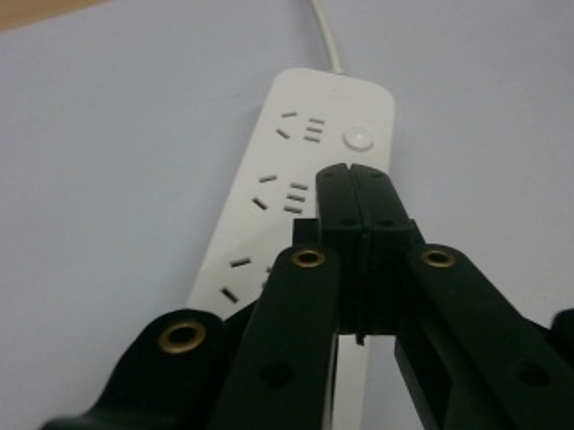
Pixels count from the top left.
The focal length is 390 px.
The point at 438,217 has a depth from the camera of two hundred four millimetres.
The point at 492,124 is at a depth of two hundred forty-seven millimetres.
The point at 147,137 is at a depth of two hundred twenty-four millimetres.
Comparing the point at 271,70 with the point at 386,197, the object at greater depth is the point at 271,70.
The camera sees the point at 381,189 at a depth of ninety-seven millimetres.
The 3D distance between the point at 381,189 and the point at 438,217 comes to one hundred twenty-two millimetres.
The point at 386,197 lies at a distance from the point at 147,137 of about one hundred seventy-one millimetres.
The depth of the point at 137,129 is two hundred twenty-seven millimetres.
